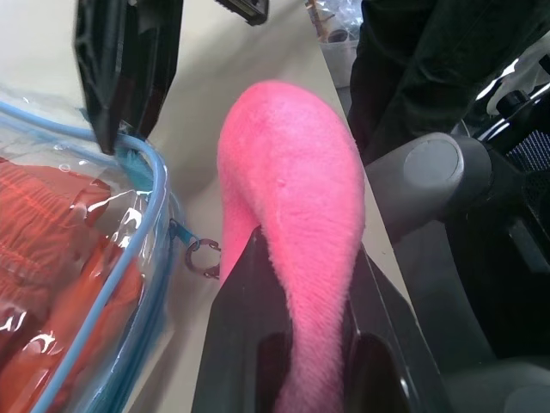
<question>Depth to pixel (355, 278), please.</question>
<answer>around 2.5 inches</answer>
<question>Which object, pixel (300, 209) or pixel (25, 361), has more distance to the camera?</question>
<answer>pixel (25, 361)</answer>
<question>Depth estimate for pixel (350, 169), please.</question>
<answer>around 2.8 inches</answer>
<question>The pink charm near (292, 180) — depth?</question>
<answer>around 2.7 inches</answer>
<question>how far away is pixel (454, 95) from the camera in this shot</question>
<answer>around 20.7 inches</answer>
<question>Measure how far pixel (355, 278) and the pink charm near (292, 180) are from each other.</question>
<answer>around 0.9 inches</answer>
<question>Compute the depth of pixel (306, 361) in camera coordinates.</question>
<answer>around 2.3 inches</answer>
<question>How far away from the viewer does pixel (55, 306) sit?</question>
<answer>around 5.0 inches</answer>
